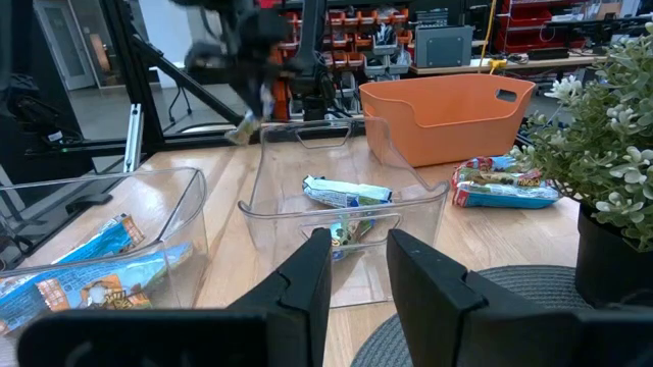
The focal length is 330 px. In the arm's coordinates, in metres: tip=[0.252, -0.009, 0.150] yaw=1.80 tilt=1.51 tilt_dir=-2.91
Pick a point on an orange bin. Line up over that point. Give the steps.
Orange bin: at (445, 127)
Spot straight below the gripper: below the image
Offset right in the image: about 0.161 m
Offset up in the image: about 0.405 m
Image right, in the arm's axes = (cos(yaw), sin(yaw)) = (cos(1.80), sin(1.80)) = (-0.227, 0.974)
Image up, in the arm's axes = (-sin(yaw), cos(yaw)) = (-0.974, -0.227)
Move = offset right * image right + offset up * image up = 0.161 * (-0.227, 0.974) + 0.405 * (-0.974, -0.227) = (-0.431, 0.065) m
Goal = tip + move = (0.252, -0.009) + (-0.431, 0.065) = (-0.179, 0.056) m
Length of the move = sqrt((-0.431)^2 + 0.065^2) = 0.436 m
Lined up already (within 0.02 m)? 0.436 >= 0.02, so no
